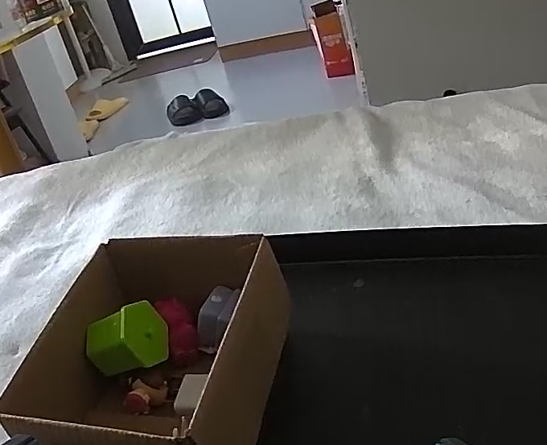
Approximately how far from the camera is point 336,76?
7.839 feet

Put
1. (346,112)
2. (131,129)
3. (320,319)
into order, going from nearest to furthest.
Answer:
(320,319), (346,112), (131,129)

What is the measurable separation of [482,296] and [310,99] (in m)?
1.848

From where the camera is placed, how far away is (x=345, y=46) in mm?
2313

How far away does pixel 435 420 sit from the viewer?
1.268 feet

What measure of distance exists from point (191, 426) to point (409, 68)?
1.581m

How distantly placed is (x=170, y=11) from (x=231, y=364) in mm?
3299

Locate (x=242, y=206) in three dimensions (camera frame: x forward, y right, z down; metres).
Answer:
(0.730, -0.037, -0.020)

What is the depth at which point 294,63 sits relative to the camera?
105.58 inches

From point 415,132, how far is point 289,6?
2.230m

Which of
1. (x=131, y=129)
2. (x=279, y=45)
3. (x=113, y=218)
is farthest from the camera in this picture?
(x=279, y=45)

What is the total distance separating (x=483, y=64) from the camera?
5.459ft

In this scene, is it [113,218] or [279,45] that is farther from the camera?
[279,45]

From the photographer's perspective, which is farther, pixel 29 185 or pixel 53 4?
pixel 53 4

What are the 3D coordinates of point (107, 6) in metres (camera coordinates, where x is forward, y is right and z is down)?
(3.296, -0.953, -1.299)

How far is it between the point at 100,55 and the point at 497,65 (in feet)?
8.055

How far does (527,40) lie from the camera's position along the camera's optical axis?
1.600 meters

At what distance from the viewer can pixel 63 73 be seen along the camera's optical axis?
3.125 meters

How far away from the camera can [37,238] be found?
796 millimetres

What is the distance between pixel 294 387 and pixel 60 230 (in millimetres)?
488

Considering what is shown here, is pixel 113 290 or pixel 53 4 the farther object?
pixel 53 4

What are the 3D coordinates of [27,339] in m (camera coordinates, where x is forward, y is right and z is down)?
(0.566, -0.250, 0.115)

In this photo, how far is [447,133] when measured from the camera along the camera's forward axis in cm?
75.5
